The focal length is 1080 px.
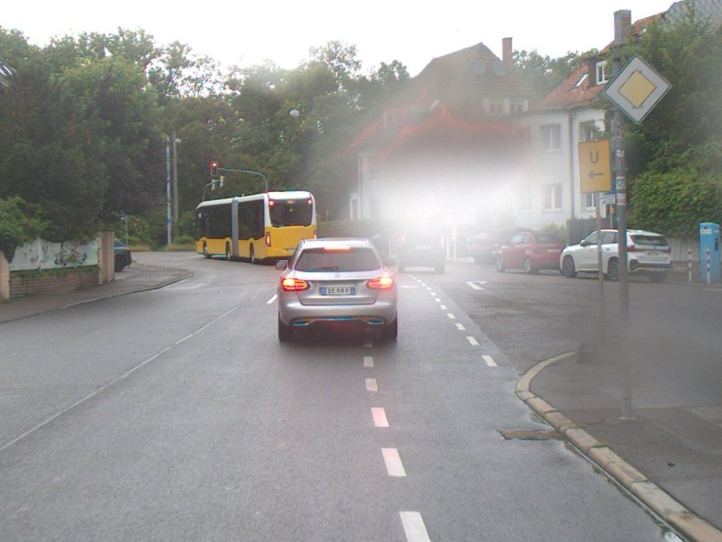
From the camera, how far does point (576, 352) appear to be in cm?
1492

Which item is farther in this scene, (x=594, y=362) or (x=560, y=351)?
(x=560, y=351)

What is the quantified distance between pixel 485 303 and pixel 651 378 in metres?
11.3

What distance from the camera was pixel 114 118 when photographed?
3550 cm

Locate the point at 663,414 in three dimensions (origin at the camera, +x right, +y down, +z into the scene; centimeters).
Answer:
(267, 121, 966)

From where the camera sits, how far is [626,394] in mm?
10943

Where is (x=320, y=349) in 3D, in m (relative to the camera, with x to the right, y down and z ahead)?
(-0.56, 1.06, 15.25)

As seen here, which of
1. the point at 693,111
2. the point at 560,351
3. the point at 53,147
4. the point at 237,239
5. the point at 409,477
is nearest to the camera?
the point at 409,477

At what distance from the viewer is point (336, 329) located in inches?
592

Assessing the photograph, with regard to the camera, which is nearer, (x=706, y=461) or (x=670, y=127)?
(x=706, y=461)

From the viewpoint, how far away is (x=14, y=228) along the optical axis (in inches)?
1117

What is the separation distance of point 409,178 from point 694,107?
76.7 ft

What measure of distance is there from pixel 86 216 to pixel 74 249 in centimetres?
157

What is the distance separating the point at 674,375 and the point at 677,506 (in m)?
5.75

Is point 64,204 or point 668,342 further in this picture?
point 64,204

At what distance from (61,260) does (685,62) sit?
78.6 feet

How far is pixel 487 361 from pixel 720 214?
24.3m

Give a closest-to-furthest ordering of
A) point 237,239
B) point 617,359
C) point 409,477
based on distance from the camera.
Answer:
point 409,477 → point 617,359 → point 237,239

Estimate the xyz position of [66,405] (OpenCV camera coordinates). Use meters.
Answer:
(-2.75, 1.20, 10.08)

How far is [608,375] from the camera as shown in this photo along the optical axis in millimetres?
12429

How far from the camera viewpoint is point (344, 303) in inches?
586

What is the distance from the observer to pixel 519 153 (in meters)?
61.0

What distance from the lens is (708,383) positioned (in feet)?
36.8
